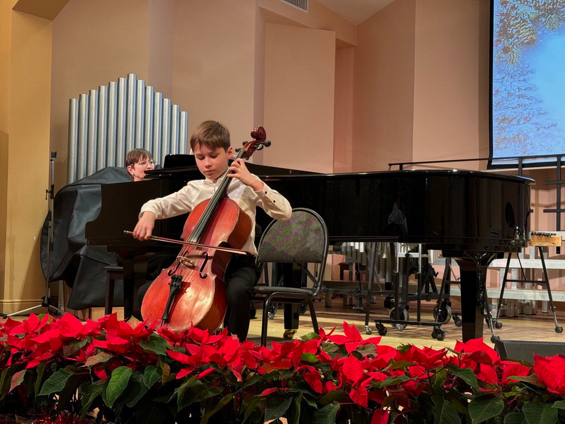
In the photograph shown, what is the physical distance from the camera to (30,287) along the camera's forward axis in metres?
5.40

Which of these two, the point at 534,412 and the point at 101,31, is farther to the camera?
the point at 101,31

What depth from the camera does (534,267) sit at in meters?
6.30

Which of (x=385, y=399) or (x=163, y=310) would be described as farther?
(x=163, y=310)

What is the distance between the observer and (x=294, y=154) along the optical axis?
8633mm

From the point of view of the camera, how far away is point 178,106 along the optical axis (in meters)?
6.12

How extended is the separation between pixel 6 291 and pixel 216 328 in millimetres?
3854

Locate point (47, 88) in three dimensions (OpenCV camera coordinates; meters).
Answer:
(-2.09, -1.10, 5.53)

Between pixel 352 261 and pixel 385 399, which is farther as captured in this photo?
pixel 352 261

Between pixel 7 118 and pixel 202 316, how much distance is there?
4070 mm

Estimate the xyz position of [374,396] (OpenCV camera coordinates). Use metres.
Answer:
(0.15, 0.31, 1.03)

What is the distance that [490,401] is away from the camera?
98 centimetres

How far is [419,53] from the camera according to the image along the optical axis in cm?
834

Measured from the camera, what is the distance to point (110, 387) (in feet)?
3.68

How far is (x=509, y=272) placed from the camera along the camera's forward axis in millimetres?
7809

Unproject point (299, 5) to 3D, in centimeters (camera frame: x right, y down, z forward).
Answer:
(23, -278, 835)

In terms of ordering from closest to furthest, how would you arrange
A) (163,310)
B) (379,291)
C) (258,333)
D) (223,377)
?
1. (223,377)
2. (163,310)
3. (258,333)
4. (379,291)

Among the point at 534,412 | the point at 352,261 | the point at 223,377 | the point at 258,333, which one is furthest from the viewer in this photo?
the point at 352,261

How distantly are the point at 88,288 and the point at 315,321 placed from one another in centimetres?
269

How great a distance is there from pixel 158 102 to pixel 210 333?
4.33 meters

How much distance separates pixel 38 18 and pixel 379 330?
394 cm

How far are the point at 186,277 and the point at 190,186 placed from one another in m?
0.45

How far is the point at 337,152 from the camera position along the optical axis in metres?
9.36
